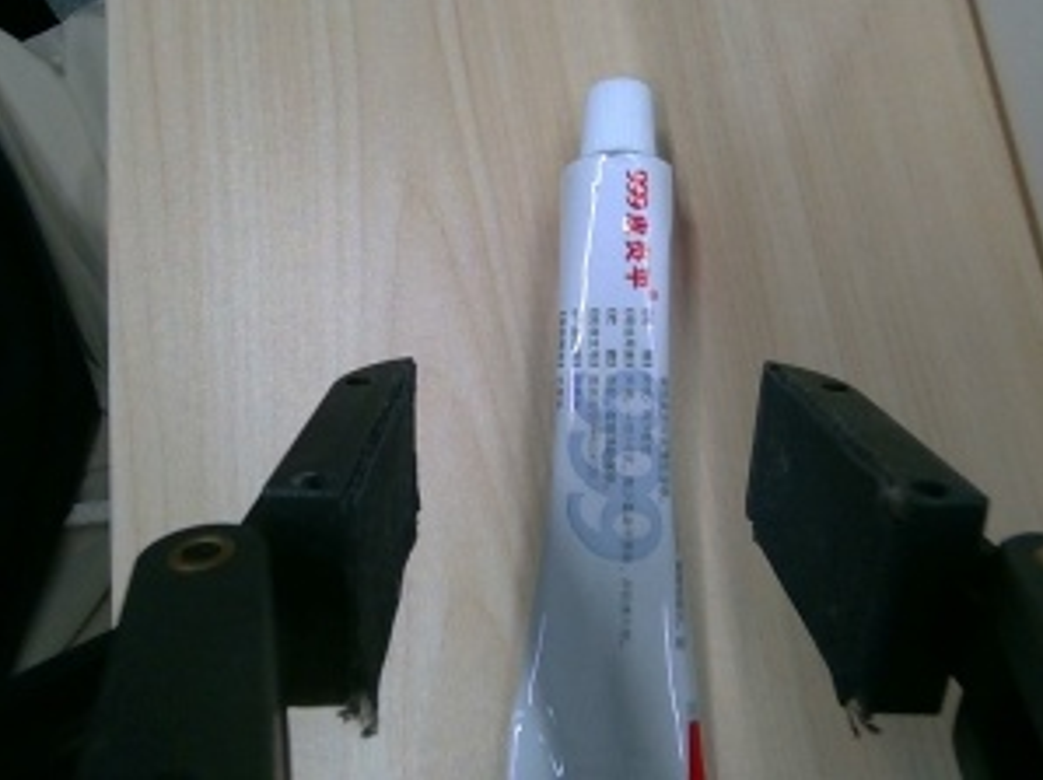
1. How much is the width of the white lid? In millimeters, please. Answer in a sentence.
The width of the white lid is 13 millimetres.
2. Find the depth of the white tube. In millimeters, please. Answer in a sentence.
From where the picture was taken, the white tube is about 126 millimetres away.
3. The white lid — depth? In millimeters, please. Answer in a sentence.
The depth of the white lid is 152 millimetres.
